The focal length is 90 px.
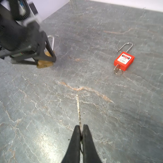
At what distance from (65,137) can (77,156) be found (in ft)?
0.604

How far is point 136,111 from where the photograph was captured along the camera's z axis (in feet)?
0.708

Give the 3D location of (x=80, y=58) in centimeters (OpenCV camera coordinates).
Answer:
(-0.2, -8.1, 33.4)

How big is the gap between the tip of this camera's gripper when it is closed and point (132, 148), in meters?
0.158

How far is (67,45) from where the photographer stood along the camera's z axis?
385 mm

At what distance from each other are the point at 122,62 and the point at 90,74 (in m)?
0.098

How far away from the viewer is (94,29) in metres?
0.396

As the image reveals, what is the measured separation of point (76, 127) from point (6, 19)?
0.200 meters

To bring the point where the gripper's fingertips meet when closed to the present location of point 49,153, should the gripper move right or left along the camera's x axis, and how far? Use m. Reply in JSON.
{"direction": "left", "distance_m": 0.071}

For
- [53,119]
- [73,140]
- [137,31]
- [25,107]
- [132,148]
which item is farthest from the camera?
[137,31]

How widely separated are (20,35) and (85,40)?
0.252 m

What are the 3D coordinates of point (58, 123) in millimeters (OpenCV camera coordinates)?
(-60, 101, 242)

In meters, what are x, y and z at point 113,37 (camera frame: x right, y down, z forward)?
(0.124, -0.160, 0.348)

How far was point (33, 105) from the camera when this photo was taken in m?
0.284

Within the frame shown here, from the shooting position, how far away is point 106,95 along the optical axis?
0.249m

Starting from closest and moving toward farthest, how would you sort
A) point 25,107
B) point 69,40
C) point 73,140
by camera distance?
point 73,140, point 25,107, point 69,40

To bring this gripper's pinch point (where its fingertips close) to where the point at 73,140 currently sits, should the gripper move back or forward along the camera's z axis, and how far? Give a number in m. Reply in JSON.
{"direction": "back", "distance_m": 0.024}

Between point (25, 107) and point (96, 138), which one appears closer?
point (96, 138)

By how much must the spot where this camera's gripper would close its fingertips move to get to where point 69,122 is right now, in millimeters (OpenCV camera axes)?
(-29, 50, 141)

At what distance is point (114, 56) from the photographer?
304mm

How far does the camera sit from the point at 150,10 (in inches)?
14.83

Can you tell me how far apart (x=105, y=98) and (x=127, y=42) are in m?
0.211

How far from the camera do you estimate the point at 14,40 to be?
0.174 m

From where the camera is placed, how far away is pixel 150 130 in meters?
0.194

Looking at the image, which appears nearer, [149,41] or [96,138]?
[96,138]

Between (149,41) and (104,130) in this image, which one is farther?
(149,41)

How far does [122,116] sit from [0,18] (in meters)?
0.296
